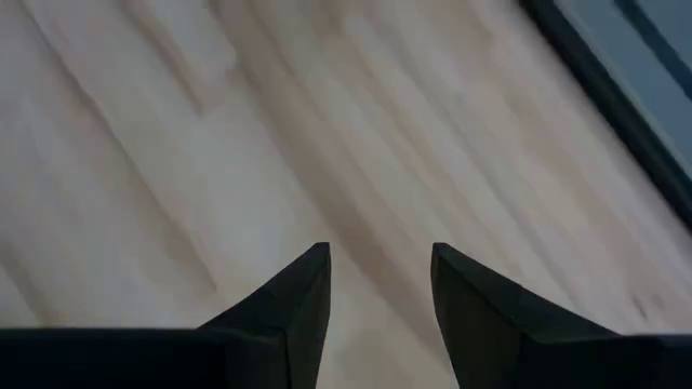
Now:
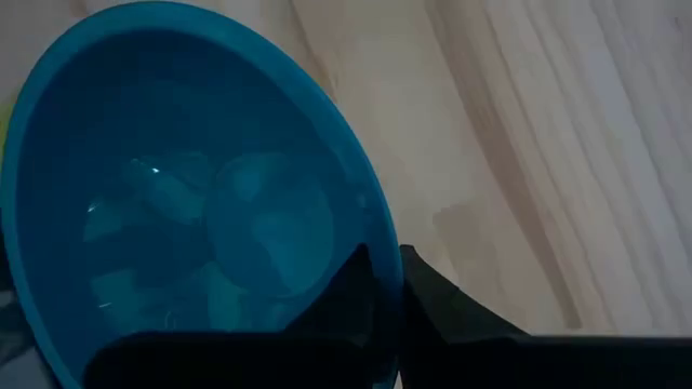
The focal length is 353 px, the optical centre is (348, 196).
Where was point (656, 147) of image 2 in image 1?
[533, 231]
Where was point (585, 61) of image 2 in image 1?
[444, 164]
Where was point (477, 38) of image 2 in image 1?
[335, 166]
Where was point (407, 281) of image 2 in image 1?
on the gripper
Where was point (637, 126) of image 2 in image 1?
[510, 216]
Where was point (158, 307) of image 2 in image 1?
out of view
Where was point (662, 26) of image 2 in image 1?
[505, 117]
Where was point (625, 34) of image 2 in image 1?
[474, 131]
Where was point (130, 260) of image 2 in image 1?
out of view
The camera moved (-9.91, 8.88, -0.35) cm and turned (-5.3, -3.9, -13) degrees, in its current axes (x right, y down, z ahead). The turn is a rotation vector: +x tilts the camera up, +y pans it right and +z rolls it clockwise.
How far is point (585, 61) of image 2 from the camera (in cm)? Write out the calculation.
Match in image 1: (444, 164)
Lens distortion: small
Without the rotation = (444, 164) rotated by (5.3, 3.9, 13) degrees = (480, 156)
Shift in x = 480 - 585 = -105 px
Pixels from centre = 480 - 348 = 132 px
Depth = (focal length * move right - pixels from centre * move ahead) / shift = (353 * (-9.91) - 132 * (-0.35)) / (-105) = (-3498.23 - (-46.2)) / (-105) = -3452.03 / (-105) = 32.9 cm
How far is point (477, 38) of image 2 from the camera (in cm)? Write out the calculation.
Match in image 1: (335, 166)
Lens distortion: small
Without the rotation = (335, 166) rotated by (5.3, 3.9, 13) degrees = (370, 134)
Shift in x = 370 - 477 = -107 px
Pixels from centre = 370 - 348 = 22 px
Depth = (focal length * move right - pixels from centre * move ahead) / shift = (353 * (-9.91) - 22 * (-0.35)) / (-107) = (-3498.23 - (-7.7)) / (-107) = -3490.53 / (-107) = 32.6 cm
